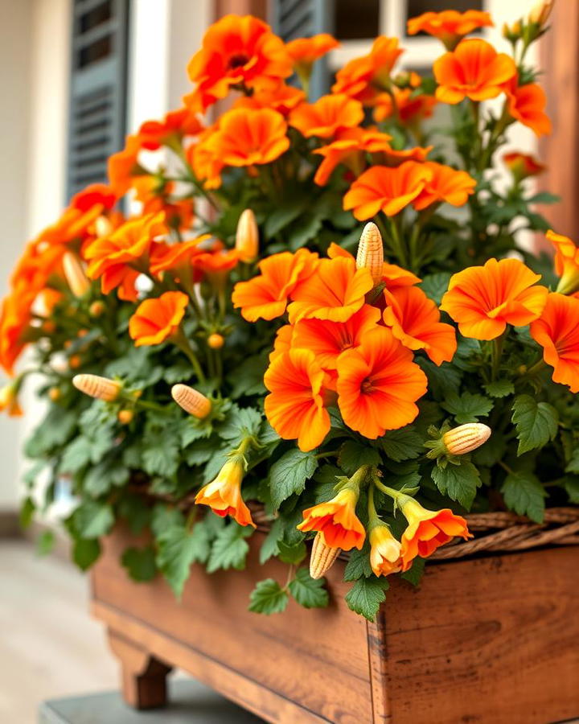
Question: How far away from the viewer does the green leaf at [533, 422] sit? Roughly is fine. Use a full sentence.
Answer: The photo places the green leaf at [533, 422] at a depth of 28 inches.

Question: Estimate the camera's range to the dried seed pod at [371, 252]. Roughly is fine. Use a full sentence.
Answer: The depth at the dried seed pod at [371, 252] is 27 inches.

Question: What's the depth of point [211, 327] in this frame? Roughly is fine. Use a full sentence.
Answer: From the viewpoint of this photo, point [211, 327] is 33 inches away.

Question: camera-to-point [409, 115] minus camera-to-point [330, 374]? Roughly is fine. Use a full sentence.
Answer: Point [409, 115] is more remote from the camera than point [330, 374] by 11 inches.

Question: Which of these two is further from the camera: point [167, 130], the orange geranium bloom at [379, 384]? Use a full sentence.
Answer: Of point [167, 130] and the orange geranium bloom at [379, 384], the more remote from the camera is point [167, 130].

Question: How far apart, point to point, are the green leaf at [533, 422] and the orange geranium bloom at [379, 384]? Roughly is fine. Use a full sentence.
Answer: The segment joining the green leaf at [533, 422] and the orange geranium bloom at [379, 384] has a length of 3 inches.

